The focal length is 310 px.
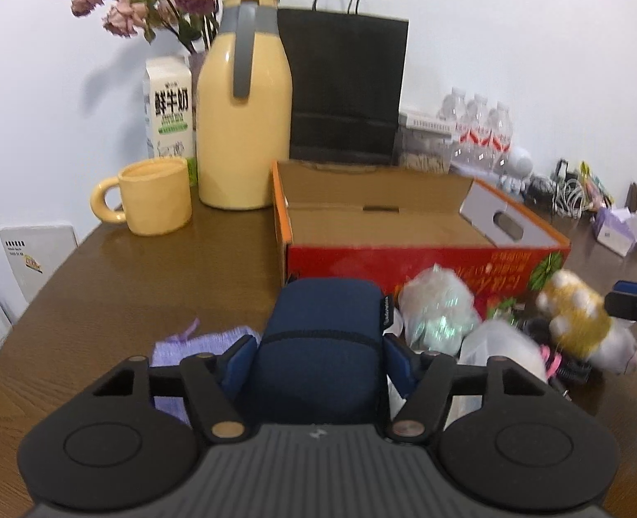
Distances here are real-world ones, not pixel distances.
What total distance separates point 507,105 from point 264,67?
60.0cm

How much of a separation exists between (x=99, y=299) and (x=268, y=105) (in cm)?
30.4

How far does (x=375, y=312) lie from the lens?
0.145 meters

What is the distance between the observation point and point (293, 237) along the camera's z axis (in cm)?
36.5

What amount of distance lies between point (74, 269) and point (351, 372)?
33.7 centimetres

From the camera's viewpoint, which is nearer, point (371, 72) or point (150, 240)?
point (150, 240)

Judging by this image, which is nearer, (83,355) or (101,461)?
(101,461)

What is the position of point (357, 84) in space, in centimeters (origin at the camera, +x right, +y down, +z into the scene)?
(6.8, -30.0, 46.8)

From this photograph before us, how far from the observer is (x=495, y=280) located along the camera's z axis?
0.868 ft

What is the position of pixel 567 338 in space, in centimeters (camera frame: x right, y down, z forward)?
(20.8, 6.5, 18.8)

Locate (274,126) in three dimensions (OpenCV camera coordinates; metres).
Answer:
(-0.058, -0.177, 0.383)

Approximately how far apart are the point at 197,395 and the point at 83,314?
0.238 meters

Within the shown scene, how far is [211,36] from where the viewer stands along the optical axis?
397 millimetres

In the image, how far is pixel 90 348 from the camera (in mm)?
191

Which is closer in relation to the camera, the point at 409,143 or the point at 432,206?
the point at 432,206

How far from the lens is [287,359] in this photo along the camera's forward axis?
11.9cm

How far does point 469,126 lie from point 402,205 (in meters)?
0.311

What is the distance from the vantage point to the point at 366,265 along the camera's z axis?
0.222 meters

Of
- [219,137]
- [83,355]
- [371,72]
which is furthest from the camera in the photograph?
[371,72]

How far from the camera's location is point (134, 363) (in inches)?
3.19

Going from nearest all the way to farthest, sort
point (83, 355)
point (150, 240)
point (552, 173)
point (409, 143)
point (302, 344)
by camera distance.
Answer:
point (302, 344)
point (83, 355)
point (150, 240)
point (409, 143)
point (552, 173)

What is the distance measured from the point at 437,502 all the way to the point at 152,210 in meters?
0.382

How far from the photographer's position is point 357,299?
0.494 feet
